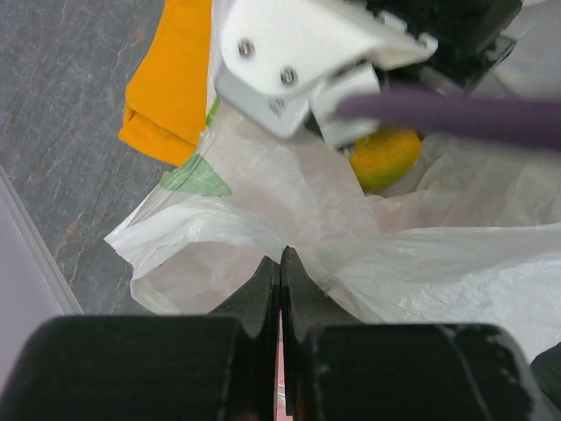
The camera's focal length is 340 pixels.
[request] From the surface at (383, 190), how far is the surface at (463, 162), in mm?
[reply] approx. 69 millimeters
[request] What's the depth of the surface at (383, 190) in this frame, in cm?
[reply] approx. 28.2 centimeters
